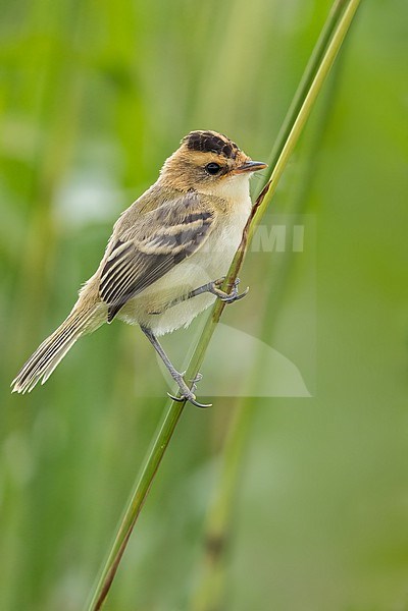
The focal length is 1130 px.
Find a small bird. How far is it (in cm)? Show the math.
Location: (164, 255)
Edge pixels: (28, 391), (244, 153)
Apparent span = √((244 - 28)² + (391 - 153)²) = 321 px
True span ≈ 9.6 cm
Depth = focal length × true span / apparent span = 1130 × 9.6 / 321 = 33.8 cm
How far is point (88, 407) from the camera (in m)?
0.401
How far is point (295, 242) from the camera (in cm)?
35.5
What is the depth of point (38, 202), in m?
0.378
